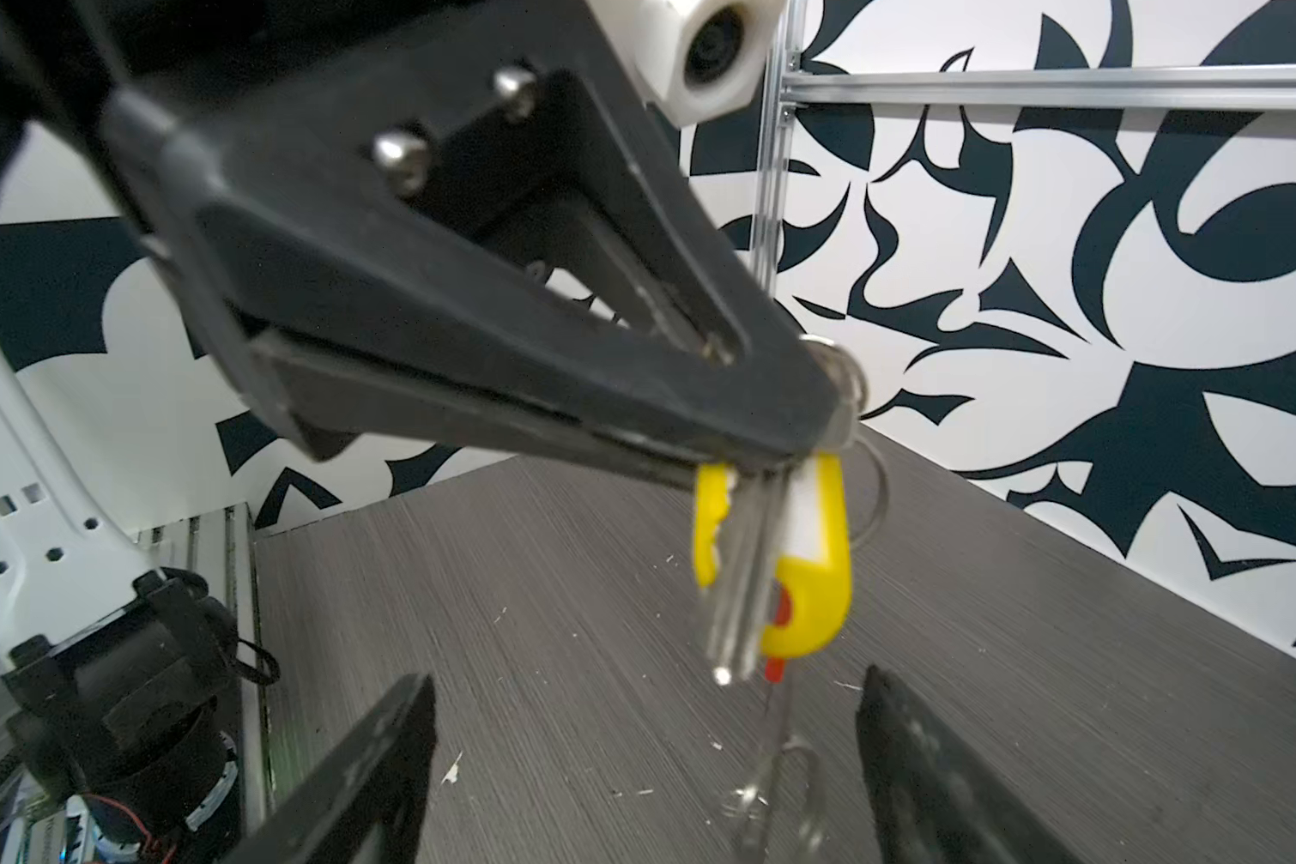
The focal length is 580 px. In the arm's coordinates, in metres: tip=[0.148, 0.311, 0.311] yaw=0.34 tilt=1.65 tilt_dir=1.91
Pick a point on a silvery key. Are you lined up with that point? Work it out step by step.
Silvery key: pixel (734, 607)
Spot straight below the gripper: (645, 699)
Error right in the image ≈ 0.010 m
Error up in the image ≈ -0.014 m (as if seen from straight overhead; perspective puts the point's pixel above the landing spot)
Image right, in the arm's axes = (cos(yaw), sin(yaw)) = (cos(0.34), sin(0.34)) = (0.943, 0.333)
Image up, in the arm's axes = (-sin(yaw), cos(yaw)) = (-0.333, 0.943)
Move = error right * image right + error up * image up = 0.010 * (0.943, 0.333) + (-0.014) * (-0.333, 0.943) = (0.014, -0.010) m
Goal = tip + move = (0.148, 0.311) + (0.014, -0.010) = (0.162, 0.301) m
Length of the move = sqrt(0.014^2 + (-0.010)^2) = 0.017 m
Lined up (within 0.02 m)? 0.017 < 0.02, so yes
